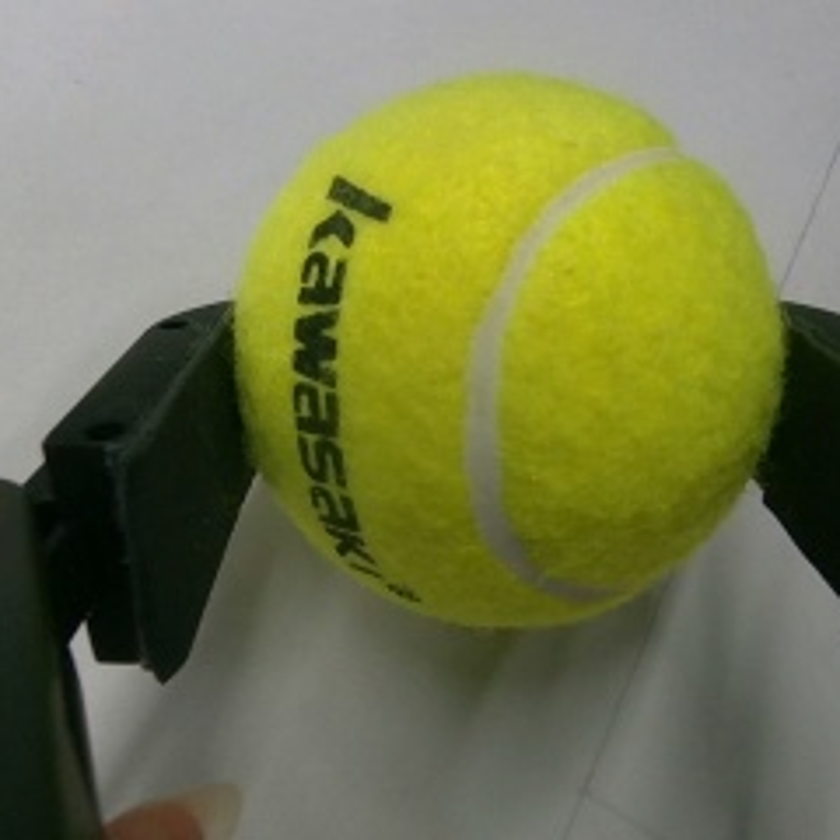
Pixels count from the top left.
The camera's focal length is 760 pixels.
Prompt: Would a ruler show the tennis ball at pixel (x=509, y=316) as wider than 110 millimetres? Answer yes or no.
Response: No

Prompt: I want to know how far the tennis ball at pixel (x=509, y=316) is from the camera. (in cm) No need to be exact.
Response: 6 centimetres

